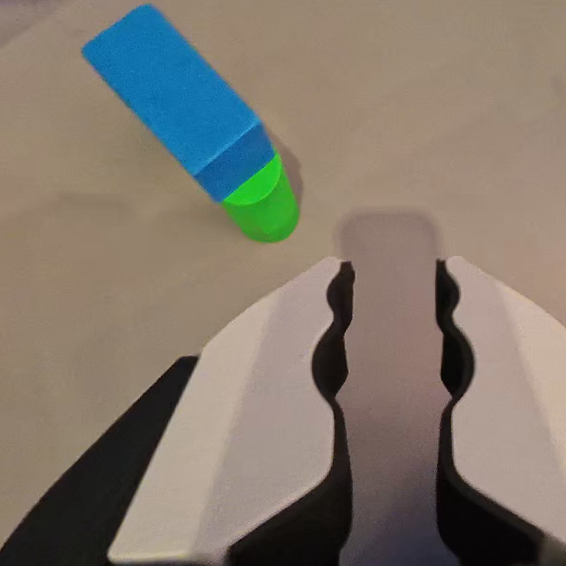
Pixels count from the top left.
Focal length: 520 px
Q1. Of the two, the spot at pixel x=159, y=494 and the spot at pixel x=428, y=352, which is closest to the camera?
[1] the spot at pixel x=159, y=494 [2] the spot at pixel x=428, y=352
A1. [1] the spot at pixel x=159, y=494

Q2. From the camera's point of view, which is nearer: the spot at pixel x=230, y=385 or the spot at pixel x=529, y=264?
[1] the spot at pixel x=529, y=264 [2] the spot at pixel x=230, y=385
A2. [2] the spot at pixel x=230, y=385

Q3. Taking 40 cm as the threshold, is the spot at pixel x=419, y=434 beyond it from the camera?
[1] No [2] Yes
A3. [1] No

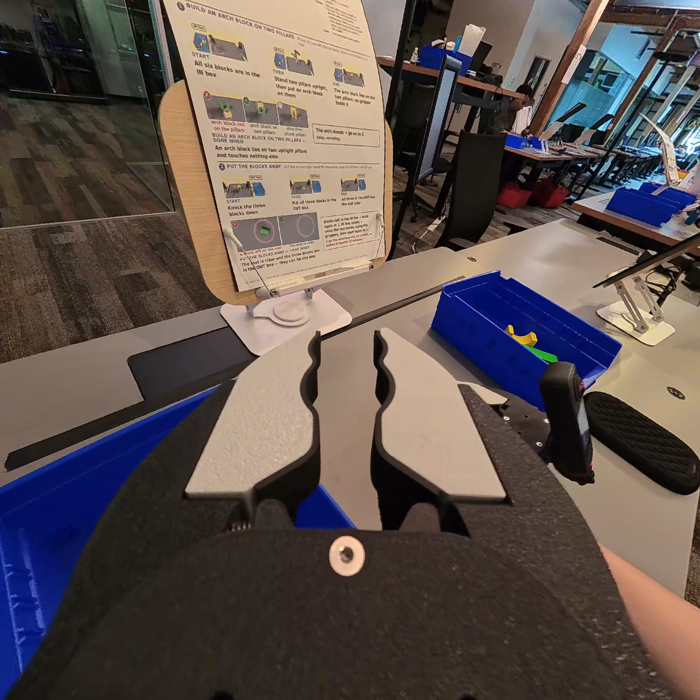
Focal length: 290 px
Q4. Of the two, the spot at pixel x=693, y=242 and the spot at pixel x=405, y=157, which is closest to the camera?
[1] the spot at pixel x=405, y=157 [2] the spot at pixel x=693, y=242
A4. [2] the spot at pixel x=693, y=242

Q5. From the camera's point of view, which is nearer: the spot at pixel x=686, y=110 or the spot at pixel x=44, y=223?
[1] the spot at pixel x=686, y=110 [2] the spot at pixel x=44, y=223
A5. [2] the spot at pixel x=44, y=223

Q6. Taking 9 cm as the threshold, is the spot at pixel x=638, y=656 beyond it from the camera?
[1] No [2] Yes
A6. [1] No

